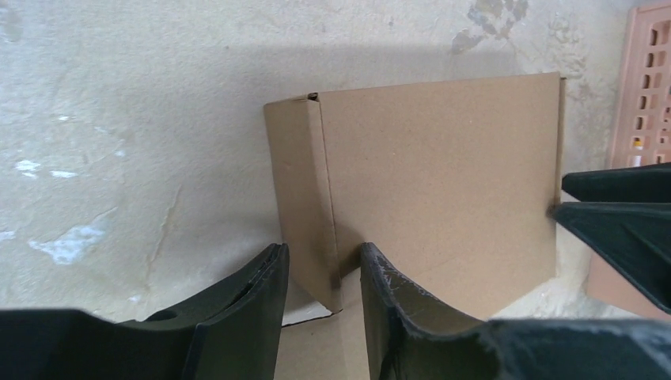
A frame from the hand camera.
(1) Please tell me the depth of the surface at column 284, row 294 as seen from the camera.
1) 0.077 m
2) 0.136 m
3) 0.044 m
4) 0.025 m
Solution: 2
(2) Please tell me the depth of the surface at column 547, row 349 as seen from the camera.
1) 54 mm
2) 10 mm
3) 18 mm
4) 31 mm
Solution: 4
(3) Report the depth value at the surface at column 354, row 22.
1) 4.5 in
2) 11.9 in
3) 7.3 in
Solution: 3
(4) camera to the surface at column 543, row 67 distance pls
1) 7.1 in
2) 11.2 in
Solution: 2
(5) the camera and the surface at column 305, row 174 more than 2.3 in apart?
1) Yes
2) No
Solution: 1
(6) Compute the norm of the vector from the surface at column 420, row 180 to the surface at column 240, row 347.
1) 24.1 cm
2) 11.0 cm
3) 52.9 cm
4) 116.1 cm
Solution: 2
